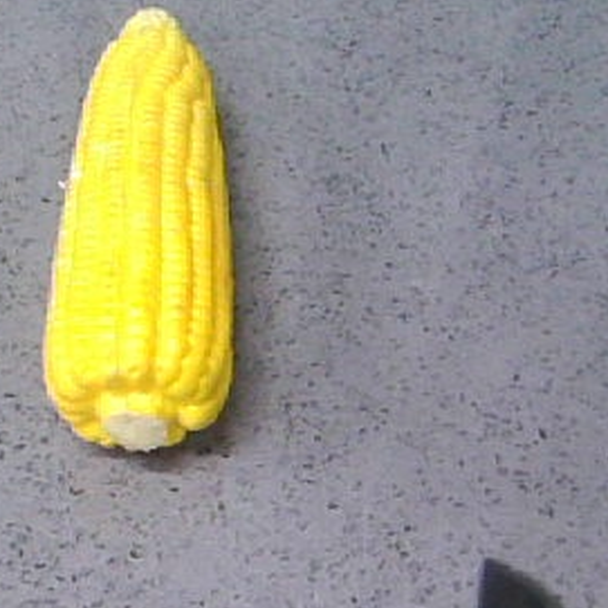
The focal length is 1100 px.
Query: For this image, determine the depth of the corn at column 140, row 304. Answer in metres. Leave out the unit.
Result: 0.284
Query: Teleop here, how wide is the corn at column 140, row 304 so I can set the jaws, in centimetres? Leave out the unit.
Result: 4.7
